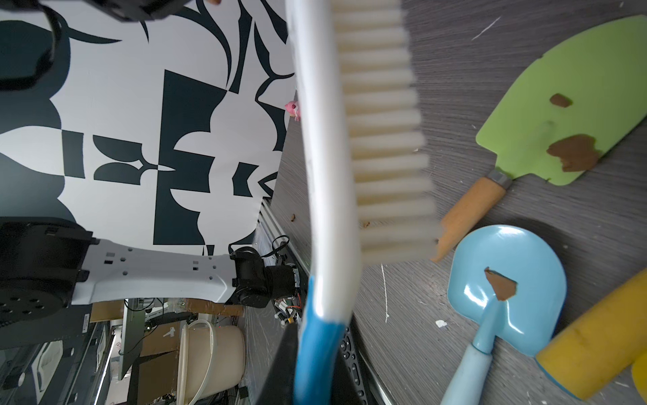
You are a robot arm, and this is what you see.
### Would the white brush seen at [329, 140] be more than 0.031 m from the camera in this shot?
yes

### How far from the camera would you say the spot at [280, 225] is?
0.592 m

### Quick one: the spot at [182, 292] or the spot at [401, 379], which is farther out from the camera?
the spot at [182, 292]

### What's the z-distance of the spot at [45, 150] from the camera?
0.462 m

